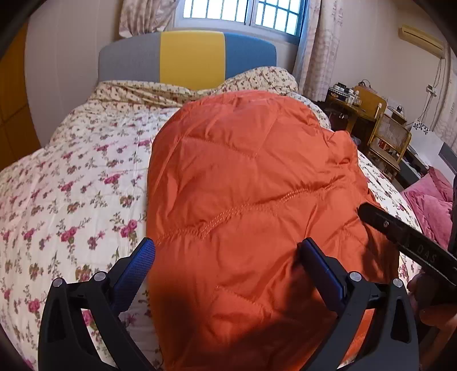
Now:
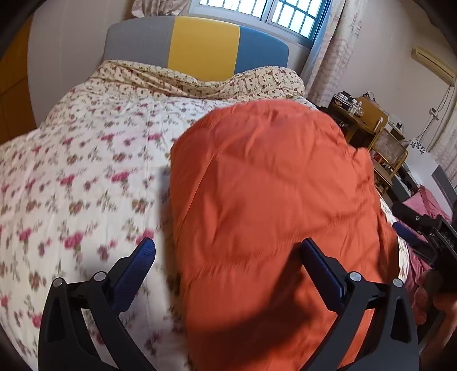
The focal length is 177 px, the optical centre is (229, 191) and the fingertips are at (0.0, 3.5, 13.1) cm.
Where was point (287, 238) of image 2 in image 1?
[241, 205]
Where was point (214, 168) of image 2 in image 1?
[177, 150]
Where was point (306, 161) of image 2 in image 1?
[265, 135]
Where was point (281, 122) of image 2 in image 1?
[244, 106]
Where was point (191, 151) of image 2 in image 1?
[163, 140]
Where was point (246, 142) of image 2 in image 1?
[207, 124]
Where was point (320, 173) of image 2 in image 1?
[282, 146]
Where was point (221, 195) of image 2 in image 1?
[181, 170]
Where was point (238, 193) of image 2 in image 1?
[196, 167]
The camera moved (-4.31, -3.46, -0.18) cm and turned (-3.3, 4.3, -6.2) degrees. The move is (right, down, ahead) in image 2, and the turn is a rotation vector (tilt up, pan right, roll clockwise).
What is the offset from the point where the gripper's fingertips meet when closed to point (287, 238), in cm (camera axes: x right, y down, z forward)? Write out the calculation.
Same point in image 1: (241, 205)
Lens distortion: small
Without the rotation = (241, 205) rotated by (3.3, -4.3, 6.2) degrees = (227, 195)
Shift in x = 227 - 287 = -60 px
Pixels from centre = 227 - 229 = -2 px
Depth = (focal length × move right - pixels from centre × move ahead) / shift = (177 × (-4.31) - (-2) × (-0.18)) / (-60) = (-762.87 - 0.36) / (-60) = -763.23 / (-60) = 12.7 cm
Right of the camera ≈ 4.5 cm
Down from the camera ≈ 3.7 cm
Offset = (right, down, depth) - fingertips = (4.5, 3.7, 12.7) - (0.0, 3.5, 13.1) = (4.5, 0.2, -0.4) cm
Between the fingers? maybe
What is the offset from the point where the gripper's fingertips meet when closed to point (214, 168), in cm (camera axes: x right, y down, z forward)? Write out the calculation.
Same point in image 1: (177, 150)
Lens distortion: small
Without the rotation = (177, 150) rotated by (3.3, -4.3, 6.2) degrees = (167, 132)
Shift in x = 167 - 214 = -47 px
Pixels from centre = 167 - 229 = -62 px
Depth = (focal length × move right - pixels from centre × move ahead) / shift = (177 × (-4.31) - (-62) × (-0.18)) / (-47) = (-762.87 - 11.16) / (-47) = -774.03 / (-47) = 16.5 cm
Right of the camera = (x - centre x) × depth / focal length = (214 - 229) × 16.5 / 177 = -1.4 cm
Down from the camera = (y - centre y) × depth / focal length = (168 - 191) × 16.5 / 177 = -2.1 cm
Offset = (right, down, depth) - fingertips = (-1.4, -2.1, 16.5) - (0.0, 3.5, 13.1) = (-1.4, -5.6, 3.4) cm
Between the fingers? no
